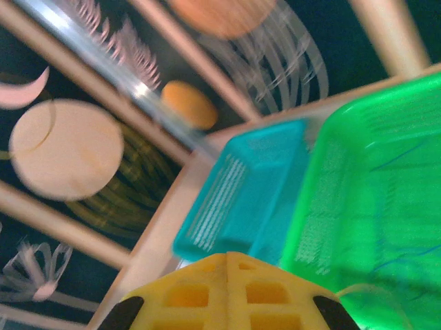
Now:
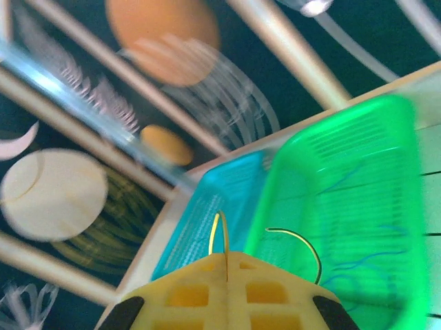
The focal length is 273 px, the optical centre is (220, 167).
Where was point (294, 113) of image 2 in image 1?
[352, 78]
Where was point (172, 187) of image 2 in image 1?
[190, 151]
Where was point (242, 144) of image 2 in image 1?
[279, 110]
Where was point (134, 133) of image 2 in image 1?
[154, 89]
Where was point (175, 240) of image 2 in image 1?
[197, 207]
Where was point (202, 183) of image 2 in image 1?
[226, 150]
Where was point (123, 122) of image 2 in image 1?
[145, 76]
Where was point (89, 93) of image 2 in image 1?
[108, 39]
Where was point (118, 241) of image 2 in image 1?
[133, 204]
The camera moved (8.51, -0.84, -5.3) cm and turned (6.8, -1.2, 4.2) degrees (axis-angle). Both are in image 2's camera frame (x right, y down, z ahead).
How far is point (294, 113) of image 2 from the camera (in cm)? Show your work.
In image 1: (352, 78)
Lens distortion: small
Corrected for the turn = (352, 78) rotated by (-6.8, 1.2, -4.2) degrees = (349, 103)
Disparity in x = 349 - 294 = 55 px
Pixels from centre = 349 - 220 = 129 px
Depth = (focal length · move right - pixels from centre · move ahead) / disparity = (273 · 8.51 - 129 · (-5.3)) / 55 = (2323.23 - (-683.7)) / 55 = 3006.93 / 55 = 54.7 cm
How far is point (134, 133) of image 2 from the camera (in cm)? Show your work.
In image 1: (154, 89)
Lens distortion: small
Corrected for the turn = (154, 89) rotated by (-6.8, 1.2, -4.2) degrees = (157, 128)
Disparity in x = 157 - 134 = 23 px
Pixels from centre = 157 - 220 = -63 px
Depth = (focal length · move right - pixels from centre · move ahead) / disparity = (273 · 8.51 - (-63) · (-5.3)) / 23 = (2323.23 - 333.9) / 23 = 1989.33 / 23 = 86.5 cm
